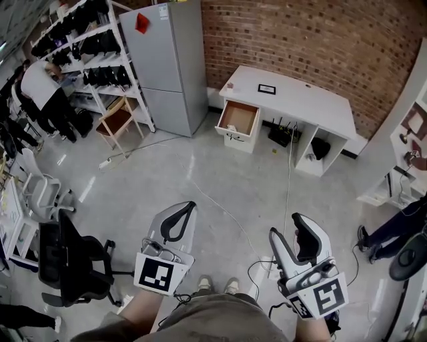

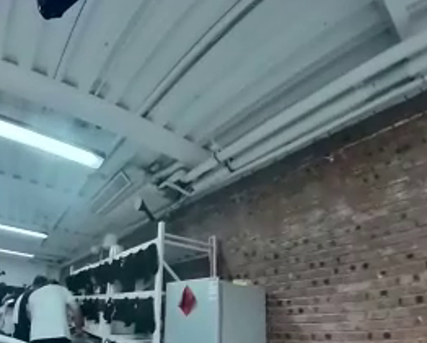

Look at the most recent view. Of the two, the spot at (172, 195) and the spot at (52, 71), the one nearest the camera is the spot at (52, 71).
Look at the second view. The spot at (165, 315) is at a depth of 1.52m.
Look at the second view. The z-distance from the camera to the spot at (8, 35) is 1.27m.
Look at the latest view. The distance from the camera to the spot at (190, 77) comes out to 1.85m.
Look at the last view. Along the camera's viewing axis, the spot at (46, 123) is 2.05m out.
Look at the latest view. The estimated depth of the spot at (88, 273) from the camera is 2.75m.
